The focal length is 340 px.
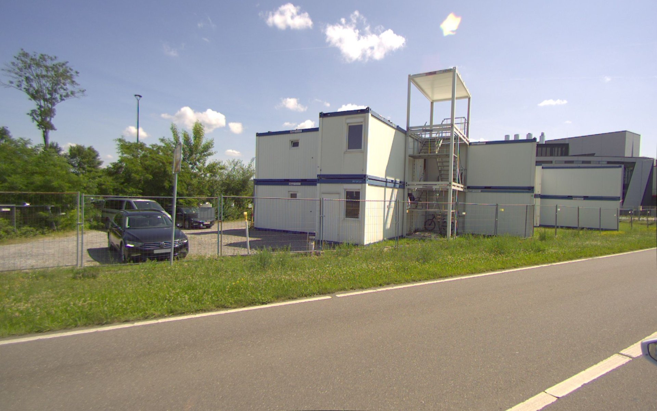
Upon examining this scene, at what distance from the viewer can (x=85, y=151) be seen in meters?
59.2

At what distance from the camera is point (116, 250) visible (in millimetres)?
11522

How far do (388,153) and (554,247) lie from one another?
313 inches

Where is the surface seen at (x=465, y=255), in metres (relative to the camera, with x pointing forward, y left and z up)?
(9.24, -3.68, -1.25)

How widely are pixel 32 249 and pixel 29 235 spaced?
625 cm

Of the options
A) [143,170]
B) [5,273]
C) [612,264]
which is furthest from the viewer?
[143,170]

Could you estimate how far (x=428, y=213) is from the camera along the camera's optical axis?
22390 millimetres

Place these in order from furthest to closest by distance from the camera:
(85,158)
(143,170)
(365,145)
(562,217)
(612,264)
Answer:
(85,158) → (562,217) → (143,170) → (365,145) → (612,264)

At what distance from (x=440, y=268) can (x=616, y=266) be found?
4914 mm

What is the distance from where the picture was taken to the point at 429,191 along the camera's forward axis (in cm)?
2234

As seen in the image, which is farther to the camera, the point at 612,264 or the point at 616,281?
the point at 612,264

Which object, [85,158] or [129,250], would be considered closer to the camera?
[129,250]

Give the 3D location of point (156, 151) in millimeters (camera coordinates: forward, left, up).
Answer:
(24674, 12741, 3996)

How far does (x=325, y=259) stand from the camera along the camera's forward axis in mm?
8716

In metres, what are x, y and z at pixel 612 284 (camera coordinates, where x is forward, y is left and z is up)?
(6.73, -5.62, -1.46)

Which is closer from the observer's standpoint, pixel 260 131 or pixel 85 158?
pixel 260 131

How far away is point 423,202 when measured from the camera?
19.2m

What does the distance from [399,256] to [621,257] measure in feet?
23.3

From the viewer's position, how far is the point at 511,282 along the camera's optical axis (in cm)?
677

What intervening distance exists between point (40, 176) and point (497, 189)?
26.4m

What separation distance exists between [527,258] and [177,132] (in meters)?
26.8

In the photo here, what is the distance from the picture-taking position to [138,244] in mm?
9792

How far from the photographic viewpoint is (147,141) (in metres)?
26.3
